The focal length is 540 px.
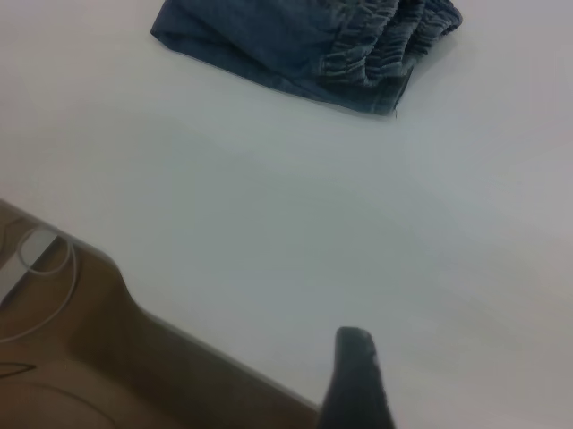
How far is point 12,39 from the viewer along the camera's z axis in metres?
0.582

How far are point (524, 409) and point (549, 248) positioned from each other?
137 millimetres

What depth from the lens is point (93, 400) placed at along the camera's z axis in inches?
47.73

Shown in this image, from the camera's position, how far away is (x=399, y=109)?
526 mm

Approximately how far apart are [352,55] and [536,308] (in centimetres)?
26.8

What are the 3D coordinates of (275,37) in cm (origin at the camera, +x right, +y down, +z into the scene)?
(-0.6, -17.9, 53.6)

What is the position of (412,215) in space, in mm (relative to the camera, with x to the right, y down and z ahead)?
(111, -3, 466)

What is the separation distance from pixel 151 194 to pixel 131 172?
1.26 inches

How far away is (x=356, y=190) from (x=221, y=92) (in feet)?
0.561

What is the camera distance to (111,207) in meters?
0.473

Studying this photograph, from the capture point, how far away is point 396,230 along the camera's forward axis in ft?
1.505

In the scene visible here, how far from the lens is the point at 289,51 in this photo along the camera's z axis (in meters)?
0.529

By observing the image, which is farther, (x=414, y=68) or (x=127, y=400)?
(x=127, y=400)

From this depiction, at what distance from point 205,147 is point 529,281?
299mm

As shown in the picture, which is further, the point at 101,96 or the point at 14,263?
the point at 14,263

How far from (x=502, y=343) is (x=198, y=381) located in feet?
3.058

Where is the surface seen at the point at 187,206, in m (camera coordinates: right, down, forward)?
(-0.082, -0.012, 0.472)

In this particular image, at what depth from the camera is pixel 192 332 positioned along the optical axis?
0.415 m

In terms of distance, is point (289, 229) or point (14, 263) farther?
point (14, 263)

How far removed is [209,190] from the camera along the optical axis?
0.480 m

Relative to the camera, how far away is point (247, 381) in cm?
41.2

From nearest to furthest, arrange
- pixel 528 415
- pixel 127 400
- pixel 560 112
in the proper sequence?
1. pixel 528 415
2. pixel 560 112
3. pixel 127 400

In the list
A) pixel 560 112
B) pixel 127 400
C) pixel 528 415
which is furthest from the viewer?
pixel 127 400
